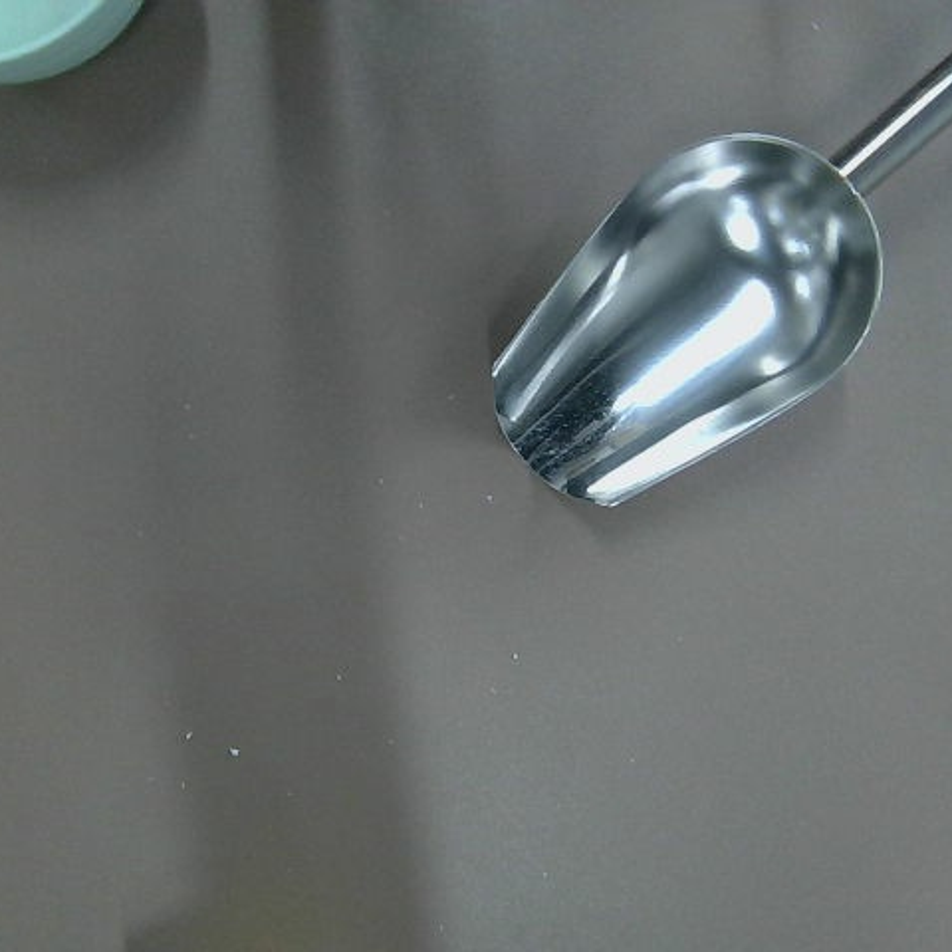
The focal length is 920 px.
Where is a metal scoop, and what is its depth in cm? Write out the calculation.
Position in the image: (691, 316)
Edges: (703, 143), (876, 304)
Span in pixels = sqrt((876 - 703)^2 + (304 - 143)^2) = 236 px
Actual span ≈ 8.3 cm
Distance = focal length * actual span / span in pixels = 920 * 8.3 / 236 = 32.4 cm
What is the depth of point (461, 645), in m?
0.363
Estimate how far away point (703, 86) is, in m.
0.359
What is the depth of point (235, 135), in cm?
36.6
